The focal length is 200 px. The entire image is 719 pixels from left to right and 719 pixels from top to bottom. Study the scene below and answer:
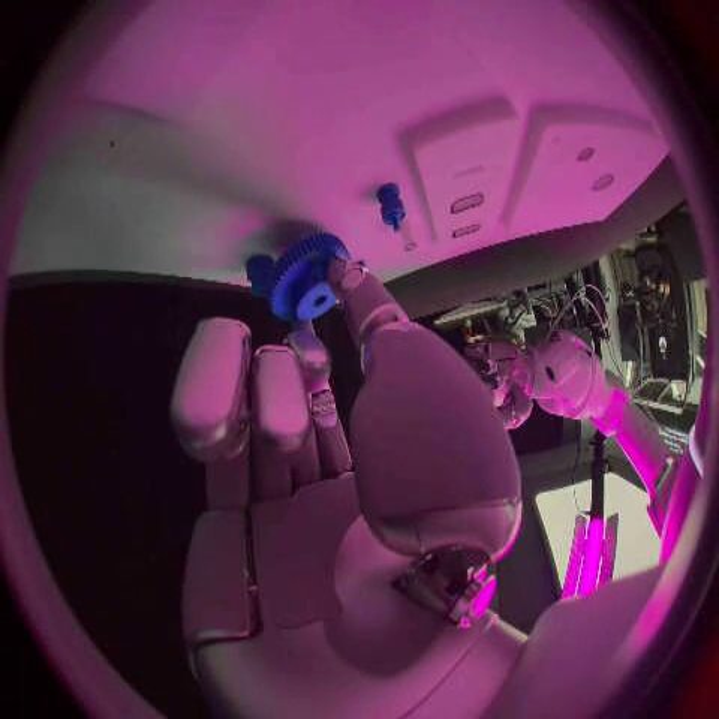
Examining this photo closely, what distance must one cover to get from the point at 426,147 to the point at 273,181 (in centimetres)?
7.2

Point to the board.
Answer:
(300, 105)

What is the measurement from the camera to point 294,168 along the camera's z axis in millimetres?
75

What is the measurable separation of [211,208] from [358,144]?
7.7cm

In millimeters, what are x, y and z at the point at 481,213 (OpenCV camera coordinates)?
(96, -87, 119)

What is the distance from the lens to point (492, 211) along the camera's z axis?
11.7 cm

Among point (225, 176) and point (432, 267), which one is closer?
point (225, 176)

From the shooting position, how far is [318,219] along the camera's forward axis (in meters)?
0.116

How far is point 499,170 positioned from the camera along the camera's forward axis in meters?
0.077

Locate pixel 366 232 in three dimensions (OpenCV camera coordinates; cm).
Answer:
(1.0, -7.7, 14.4)

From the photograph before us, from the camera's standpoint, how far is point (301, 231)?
12.4cm

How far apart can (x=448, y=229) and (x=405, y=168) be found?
0.233 feet

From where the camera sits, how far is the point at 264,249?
129 mm

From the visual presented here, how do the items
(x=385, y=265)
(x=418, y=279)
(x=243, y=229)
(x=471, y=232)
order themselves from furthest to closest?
(x=418, y=279)
(x=385, y=265)
(x=471, y=232)
(x=243, y=229)

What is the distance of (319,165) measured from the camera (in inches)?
3.04

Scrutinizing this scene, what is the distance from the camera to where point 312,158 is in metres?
0.072

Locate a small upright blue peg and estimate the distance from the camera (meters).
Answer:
(391, 204), 0.100 meters

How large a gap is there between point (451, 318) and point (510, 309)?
18.55 inches

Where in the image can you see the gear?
(310,276)

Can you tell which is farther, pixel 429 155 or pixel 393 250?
pixel 393 250
